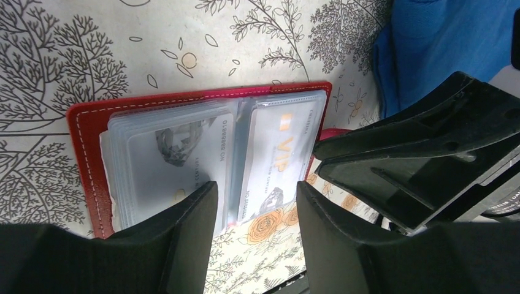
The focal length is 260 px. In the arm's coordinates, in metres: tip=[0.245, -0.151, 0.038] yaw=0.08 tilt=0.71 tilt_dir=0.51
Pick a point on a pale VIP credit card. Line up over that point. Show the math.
Pale VIP credit card: at (282, 135)
Going straight down, the gripper lands at: (243, 170)
Error right in the image ≈ 0.031 m
Error up in the image ≈ 0.013 m
Image right, in the arm's axes = (cos(yaw), sin(yaw)) = (cos(0.08), sin(0.08)) = (0.997, 0.080)
Image up, in the arm's axes = (-sin(yaw), cos(yaw)) = (-0.080, 0.997)
Move = error right × image right + error up × image up = 0.031 × (0.997, 0.080) + 0.013 × (-0.080, 0.997) = (0.030, 0.015) m
Goal = tip + move = (0.245, -0.151) + (0.030, 0.015) = (0.275, -0.136) m
Length of the move = √(0.030² + 0.015²) = 0.034 m
Lined up before moving (within 0.02 m)? 0.034 ≥ 0.02, so no
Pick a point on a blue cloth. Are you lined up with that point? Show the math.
Blue cloth: at (443, 37)
Going straight down, the gripper lands at: (243, 170)
Error right in the image ≈ 0.174 m
Error up in the image ≈ 0.059 m
Image right, in the arm's axes = (cos(yaw), sin(yaw)) = (cos(0.08), sin(0.08)) = (0.997, 0.080)
Image up, in the arm's axes = (-sin(yaw), cos(yaw)) = (-0.080, 0.997)
Move = error right × image right + error up × image up = 0.174 × (0.997, 0.080) + 0.059 × (-0.080, 0.997) = (0.169, 0.073) m
Goal = tip + move = (0.245, -0.151) + (0.169, 0.073) = (0.414, -0.078) m
Length of the move = √(0.169² + 0.073²) = 0.184 m
Lined up (within 0.02 m)? 0.184 ≥ 0.02, so no
